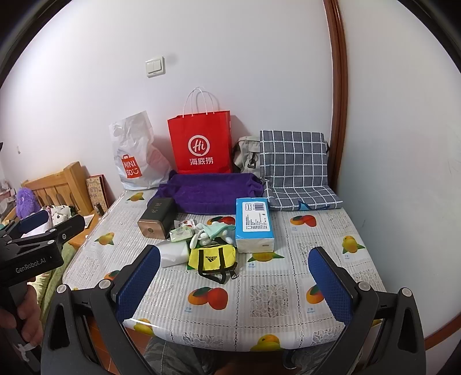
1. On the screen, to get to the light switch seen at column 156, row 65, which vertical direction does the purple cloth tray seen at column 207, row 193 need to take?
up
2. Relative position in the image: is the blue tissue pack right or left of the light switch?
right
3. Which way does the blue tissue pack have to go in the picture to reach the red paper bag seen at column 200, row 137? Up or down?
up
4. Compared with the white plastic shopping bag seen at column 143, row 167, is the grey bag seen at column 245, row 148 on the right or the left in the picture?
right
